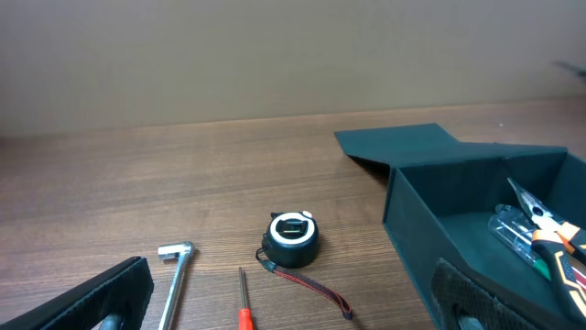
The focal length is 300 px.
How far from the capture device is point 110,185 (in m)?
0.434

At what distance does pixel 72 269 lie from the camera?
1.001 ft

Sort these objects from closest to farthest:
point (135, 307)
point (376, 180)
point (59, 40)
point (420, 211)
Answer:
point (135, 307) < point (420, 211) < point (376, 180) < point (59, 40)

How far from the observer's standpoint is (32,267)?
0.311 m

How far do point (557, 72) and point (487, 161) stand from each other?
1.670 feet

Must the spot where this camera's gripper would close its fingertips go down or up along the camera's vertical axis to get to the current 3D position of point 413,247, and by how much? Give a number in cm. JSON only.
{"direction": "down", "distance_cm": 4.2}

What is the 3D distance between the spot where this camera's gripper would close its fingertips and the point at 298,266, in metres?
0.209

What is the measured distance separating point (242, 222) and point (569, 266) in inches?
12.29

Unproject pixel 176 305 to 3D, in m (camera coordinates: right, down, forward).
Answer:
(-0.107, 0.126, 0.267)

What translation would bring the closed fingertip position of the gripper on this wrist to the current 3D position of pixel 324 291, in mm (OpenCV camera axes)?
(29, 81, 177)

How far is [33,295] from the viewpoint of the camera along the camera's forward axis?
282mm

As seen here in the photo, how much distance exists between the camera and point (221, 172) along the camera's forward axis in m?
0.451

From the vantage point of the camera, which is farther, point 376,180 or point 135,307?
point 376,180

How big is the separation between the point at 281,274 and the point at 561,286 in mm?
234

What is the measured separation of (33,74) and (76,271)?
43.4 centimetres

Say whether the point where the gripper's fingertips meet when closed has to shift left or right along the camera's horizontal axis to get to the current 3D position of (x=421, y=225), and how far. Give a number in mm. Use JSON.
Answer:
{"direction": "right", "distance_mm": 111}

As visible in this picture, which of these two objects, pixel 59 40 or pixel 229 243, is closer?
pixel 229 243

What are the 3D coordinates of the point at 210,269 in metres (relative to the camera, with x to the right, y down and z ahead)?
(-0.085, 0.104, 0.301)

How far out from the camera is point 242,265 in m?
0.303

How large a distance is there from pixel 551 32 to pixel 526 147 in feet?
1.367

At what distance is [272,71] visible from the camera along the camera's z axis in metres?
0.568

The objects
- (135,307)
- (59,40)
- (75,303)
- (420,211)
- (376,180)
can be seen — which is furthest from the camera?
(59,40)

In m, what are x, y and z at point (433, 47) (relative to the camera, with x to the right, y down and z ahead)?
(0.269, -0.229, 0.569)

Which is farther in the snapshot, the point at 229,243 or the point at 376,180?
the point at 376,180

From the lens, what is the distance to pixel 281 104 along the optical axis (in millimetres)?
607

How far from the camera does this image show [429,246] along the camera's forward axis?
0.800 ft

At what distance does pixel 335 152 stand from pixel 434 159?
0.613 ft
